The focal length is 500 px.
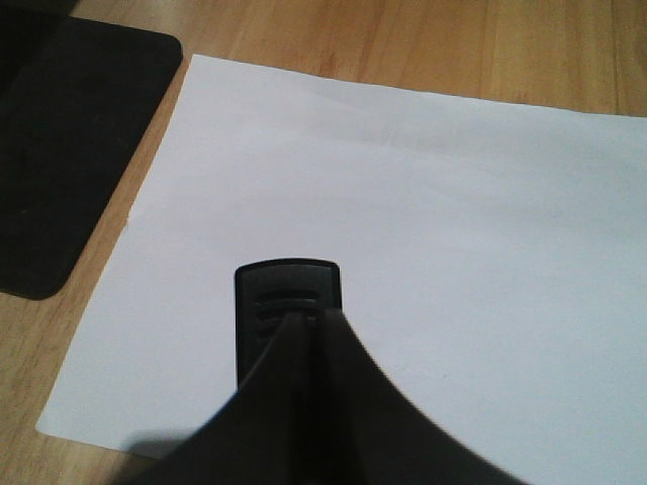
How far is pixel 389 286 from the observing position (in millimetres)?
236

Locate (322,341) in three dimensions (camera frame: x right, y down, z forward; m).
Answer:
(0.002, 0.023, 0.099)

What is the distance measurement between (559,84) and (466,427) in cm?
19.6

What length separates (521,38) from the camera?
30.2 centimetres

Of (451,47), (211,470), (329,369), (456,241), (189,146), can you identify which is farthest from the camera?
(451,47)

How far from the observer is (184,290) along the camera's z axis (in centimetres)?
23.3

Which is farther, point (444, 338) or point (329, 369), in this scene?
point (444, 338)

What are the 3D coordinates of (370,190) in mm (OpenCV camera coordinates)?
(31, -17, 263)

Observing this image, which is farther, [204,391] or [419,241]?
[419,241]

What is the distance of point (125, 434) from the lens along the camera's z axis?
206mm

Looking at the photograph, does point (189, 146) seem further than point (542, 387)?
Yes

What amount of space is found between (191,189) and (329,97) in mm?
93

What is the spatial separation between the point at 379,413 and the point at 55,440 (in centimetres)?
18.5

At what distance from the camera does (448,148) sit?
10.63 inches

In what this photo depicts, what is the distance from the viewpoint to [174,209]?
25.4 centimetres

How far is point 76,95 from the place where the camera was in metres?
0.280

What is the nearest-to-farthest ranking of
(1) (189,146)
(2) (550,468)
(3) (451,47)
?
(2) (550,468)
(1) (189,146)
(3) (451,47)

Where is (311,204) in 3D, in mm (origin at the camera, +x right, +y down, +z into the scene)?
(0, -10, 261)

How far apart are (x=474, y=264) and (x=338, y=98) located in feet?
0.389

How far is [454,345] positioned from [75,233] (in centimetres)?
18.4

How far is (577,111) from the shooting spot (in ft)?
0.905

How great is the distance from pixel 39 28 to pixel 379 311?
263 mm

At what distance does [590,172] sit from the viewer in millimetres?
257
